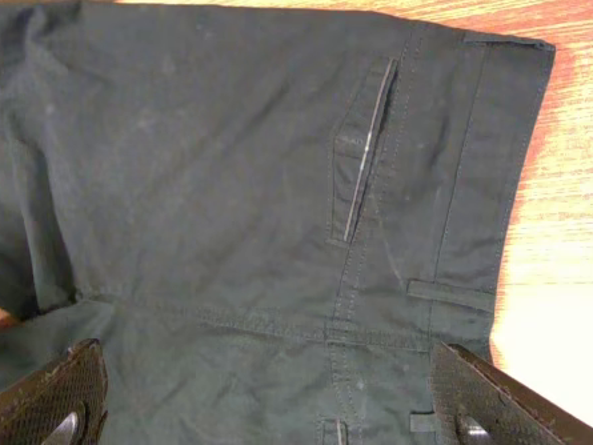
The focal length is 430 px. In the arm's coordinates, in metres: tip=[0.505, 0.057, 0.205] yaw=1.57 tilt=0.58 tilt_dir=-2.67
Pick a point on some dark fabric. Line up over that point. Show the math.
Dark fabric: pixel (229, 184)
Where the gripper would land: (367, 278)
Error right in the picture ≈ -0.104 m
Error up in the picture ≈ 0.069 m
Picture right, in the arm's axes = (cos(yaw), sin(yaw)) = (cos(1.57), sin(1.57)) = (0.001, 1.000)
Picture up, in the arm's axes = (-sin(yaw), cos(yaw)) = (-1.000, 0.001)
Move = error right * picture right + error up * picture up = -0.104 * (0.001, 1.000) + 0.069 * (-1.000, 0.001) = (-0.069, -0.104) m
New position = tip + move = (0.505, 0.057) + (-0.069, -0.104) = (0.436, -0.047) m
Distance to move = sqrt((-0.069)^2 + (-0.104)^2) = 0.125 m
Lined up before moving (within 0.02 m)? 0.125 >= 0.02, so no
